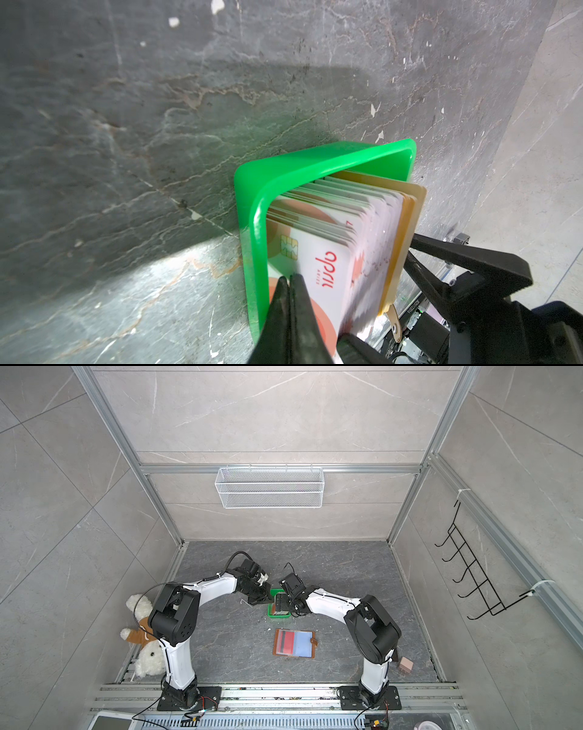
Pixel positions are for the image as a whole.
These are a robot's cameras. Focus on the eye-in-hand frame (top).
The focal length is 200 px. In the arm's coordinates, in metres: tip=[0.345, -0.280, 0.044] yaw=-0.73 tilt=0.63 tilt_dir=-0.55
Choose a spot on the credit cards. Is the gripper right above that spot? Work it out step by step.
Credit cards: at (331, 252)
Spot straight below the gripper: (255, 248)
Error right in the picture: about 0.011 m
Error up in the picture: about 0.023 m
Picture right, in the arm's axes = (cos(yaw), sin(yaw)) = (cos(-0.73), sin(-0.73)) = (0.745, -0.667)
Picture up, in the arm's axes = (-sin(yaw), cos(yaw)) = (0.667, 0.745)
Move = error right * picture right + error up * picture up = 0.011 * (0.745, -0.667) + 0.023 * (0.667, 0.745) = (0.024, 0.010) m
New position = tip + move = (0.345, -0.280) + (0.024, 0.010) = (0.369, -0.270) m
Distance to move = sqrt(0.024^2 + 0.010^2) = 0.026 m
Lined up (within 0.02 m)? 0.026 >= 0.02, so no
